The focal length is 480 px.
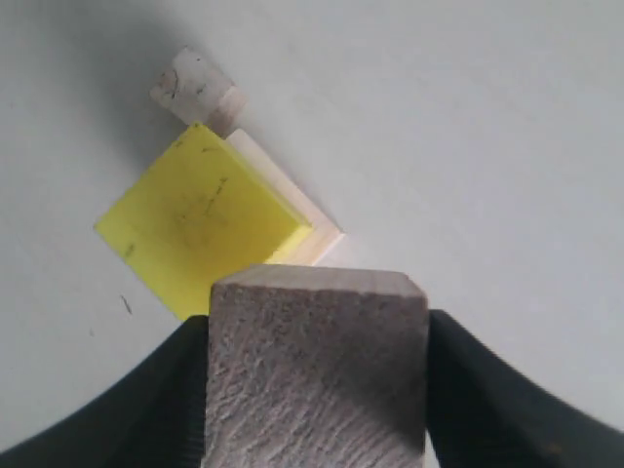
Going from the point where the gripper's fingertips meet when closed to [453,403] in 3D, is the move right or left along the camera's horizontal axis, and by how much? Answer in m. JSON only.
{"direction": "right", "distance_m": 0.026}

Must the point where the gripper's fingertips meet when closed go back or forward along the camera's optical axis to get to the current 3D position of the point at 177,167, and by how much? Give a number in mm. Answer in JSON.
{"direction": "forward", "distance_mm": 72}

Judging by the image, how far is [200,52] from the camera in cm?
34.3

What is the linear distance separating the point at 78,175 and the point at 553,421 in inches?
13.66

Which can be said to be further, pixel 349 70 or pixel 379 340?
pixel 349 70

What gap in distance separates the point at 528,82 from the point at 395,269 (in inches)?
5.97

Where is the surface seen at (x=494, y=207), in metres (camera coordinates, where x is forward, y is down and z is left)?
(0.316, -0.005, -0.121)

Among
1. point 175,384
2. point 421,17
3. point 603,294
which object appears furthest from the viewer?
point 421,17

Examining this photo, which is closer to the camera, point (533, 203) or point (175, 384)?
point (175, 384)

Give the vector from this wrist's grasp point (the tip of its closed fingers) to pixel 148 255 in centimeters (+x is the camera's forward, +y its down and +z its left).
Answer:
(7.1, -1.7, 6.6)

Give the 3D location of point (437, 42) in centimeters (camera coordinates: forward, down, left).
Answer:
(32.8, -11.7, -8.6)

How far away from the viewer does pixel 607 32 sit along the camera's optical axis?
31.7 cm

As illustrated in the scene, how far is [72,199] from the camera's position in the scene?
34.6cm

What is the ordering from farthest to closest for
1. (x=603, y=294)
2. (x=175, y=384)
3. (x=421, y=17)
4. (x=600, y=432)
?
(x=421, y=17), (x=603, y=294), (x=175, y=384), (x=600, y=432)

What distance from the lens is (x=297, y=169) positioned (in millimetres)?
331

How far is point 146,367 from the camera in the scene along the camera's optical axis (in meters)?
0.091

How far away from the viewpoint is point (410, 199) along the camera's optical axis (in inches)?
12.66

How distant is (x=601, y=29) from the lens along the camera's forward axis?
1.043ft

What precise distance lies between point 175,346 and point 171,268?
9.5cm

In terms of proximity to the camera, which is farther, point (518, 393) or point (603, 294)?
point (603, 294)

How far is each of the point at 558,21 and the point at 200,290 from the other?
29.2 cm

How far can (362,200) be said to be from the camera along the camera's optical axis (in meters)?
0.325

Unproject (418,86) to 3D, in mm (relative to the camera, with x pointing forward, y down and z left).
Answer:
(327, -87, -74)

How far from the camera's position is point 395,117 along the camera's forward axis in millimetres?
327

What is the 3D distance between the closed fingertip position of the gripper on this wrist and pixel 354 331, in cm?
2.3

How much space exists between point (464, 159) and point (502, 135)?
1.15 inches

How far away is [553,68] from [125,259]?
28.9cm
